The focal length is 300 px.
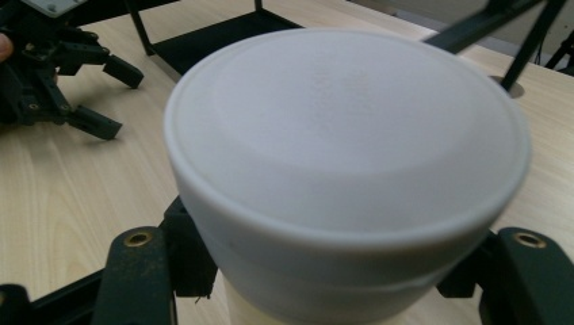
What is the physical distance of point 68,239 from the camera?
0.616ft

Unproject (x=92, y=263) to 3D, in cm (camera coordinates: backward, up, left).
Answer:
(-17.6, -6.1, 11.7)

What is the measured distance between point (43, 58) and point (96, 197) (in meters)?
0.13

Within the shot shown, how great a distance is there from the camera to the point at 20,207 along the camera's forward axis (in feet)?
0.68

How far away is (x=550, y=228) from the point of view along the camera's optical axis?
0.19 m

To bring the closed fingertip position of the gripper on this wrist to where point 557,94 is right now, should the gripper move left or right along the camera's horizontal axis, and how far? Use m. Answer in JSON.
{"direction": "right", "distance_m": 0.257}

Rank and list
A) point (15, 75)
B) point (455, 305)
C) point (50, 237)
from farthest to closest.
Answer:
point (15, 75)
point (50, 237)
point (455, 305)

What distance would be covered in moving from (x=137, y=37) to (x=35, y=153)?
23.2cm

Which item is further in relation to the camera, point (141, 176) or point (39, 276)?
point (141, 176)

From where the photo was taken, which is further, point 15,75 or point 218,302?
point 15,75

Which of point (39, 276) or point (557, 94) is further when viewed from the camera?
point (557, 94)

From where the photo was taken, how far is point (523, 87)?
0.30 metres

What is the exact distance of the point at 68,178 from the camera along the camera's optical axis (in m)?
0.22

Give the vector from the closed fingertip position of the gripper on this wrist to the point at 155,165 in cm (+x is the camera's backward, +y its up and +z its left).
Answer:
(-11.9, 0.4, 11.3)

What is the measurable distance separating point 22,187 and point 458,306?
30.2 centimetres

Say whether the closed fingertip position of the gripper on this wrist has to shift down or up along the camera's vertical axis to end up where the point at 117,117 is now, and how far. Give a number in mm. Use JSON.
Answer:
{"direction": "up", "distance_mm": 49}

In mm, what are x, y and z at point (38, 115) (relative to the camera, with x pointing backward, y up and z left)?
(-233, 37, 198)

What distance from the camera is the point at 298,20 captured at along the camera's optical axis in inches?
17.26

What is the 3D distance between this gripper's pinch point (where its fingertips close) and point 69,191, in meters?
0.20

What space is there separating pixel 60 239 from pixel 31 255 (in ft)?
0.05

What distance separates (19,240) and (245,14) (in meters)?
0.40

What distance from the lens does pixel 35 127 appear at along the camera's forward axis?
0.886 feet

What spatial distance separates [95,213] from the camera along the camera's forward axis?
0.662ft

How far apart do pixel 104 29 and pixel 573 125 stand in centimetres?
57.0

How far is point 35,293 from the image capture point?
0.541 ft

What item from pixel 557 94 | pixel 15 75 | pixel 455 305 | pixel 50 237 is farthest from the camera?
pixel 557 94

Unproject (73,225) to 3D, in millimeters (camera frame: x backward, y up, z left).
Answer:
(-195, -42, 142)
